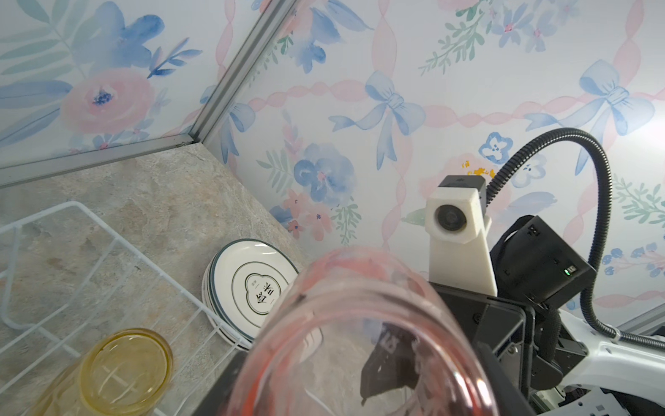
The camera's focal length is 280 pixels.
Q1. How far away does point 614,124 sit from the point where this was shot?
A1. The z-distance from the camera to point 614,124 is 49cm.

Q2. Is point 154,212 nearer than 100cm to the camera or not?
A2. yep

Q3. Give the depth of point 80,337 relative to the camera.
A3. The z-distance from the camera to point 80,337 is 32cm.

